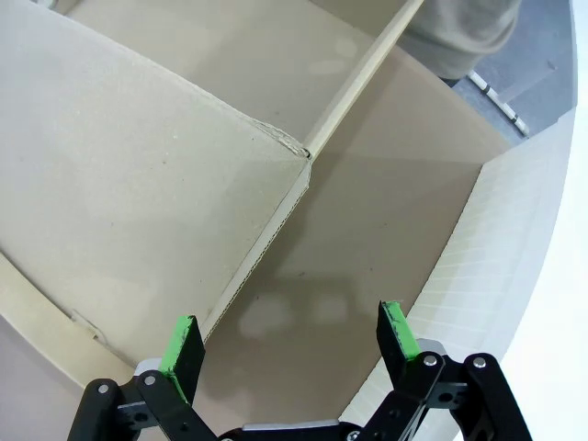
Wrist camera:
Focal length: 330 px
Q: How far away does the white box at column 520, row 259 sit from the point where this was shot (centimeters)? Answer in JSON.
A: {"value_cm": 17.1}
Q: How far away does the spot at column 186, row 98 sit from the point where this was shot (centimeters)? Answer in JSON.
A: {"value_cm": 14.3}
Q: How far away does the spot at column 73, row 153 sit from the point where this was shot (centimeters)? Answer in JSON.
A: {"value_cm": 16.4}
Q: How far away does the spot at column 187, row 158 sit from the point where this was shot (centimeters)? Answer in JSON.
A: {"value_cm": 15.3}
